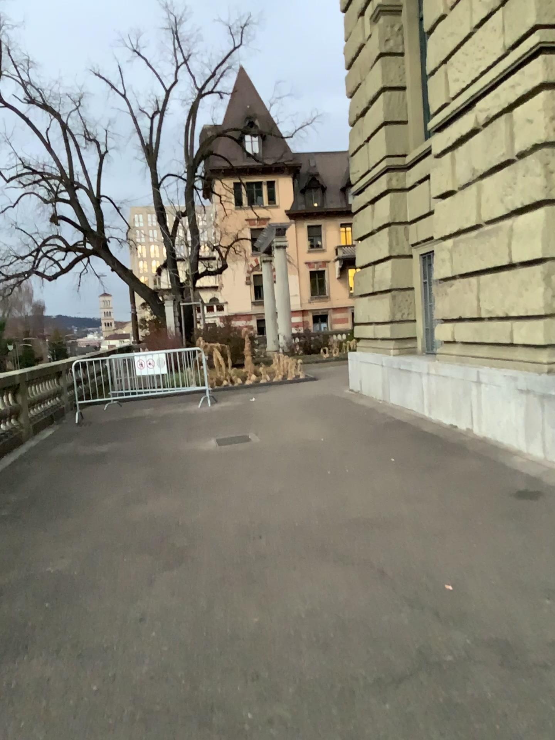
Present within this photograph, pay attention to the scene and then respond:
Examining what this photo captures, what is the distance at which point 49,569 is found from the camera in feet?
12.7

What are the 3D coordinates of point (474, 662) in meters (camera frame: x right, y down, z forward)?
(0.79, 1.21, 2.46)

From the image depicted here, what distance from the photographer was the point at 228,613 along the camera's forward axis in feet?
10.1

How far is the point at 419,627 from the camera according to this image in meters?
2.75

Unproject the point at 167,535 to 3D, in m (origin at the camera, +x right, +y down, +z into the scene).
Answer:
(-0.76, 1.21, 4.27)

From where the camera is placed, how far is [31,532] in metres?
4.59

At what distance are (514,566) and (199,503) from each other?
2.50 metres

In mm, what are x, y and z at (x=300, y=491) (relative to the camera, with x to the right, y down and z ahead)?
(198, 1053, 4977)

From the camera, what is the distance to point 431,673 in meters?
2.41

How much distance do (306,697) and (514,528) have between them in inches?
79.2

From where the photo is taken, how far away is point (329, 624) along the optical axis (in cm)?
285

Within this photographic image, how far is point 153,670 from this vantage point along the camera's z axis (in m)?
2.64

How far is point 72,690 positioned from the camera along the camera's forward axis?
256 cm

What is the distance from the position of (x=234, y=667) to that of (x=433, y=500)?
2.33 meters

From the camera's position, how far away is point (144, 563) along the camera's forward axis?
3.81 m
